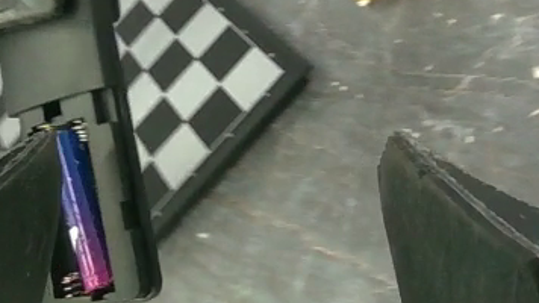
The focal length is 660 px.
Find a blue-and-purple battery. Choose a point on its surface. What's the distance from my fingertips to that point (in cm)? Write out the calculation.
Where the fingertips would meet: at (219, 144), depth ≈ 15.0 cm
Blue-and-purple battery: at (81, 205), depth ≈ 16.6 cm
Forward = object depth - fingertip depth = 16.6 - 15.0 = 1.6 cm
Right of the fingertips ≈ -3.5 cm
Down from the fingertips ≈ 1.7 cm
Total distance = √(forward² + right² + down²) = √(1.6² + (-3.5)² + 1.7²) = 4.2 cm
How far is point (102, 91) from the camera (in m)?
0.171
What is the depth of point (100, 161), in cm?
16.7
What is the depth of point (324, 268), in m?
0.367
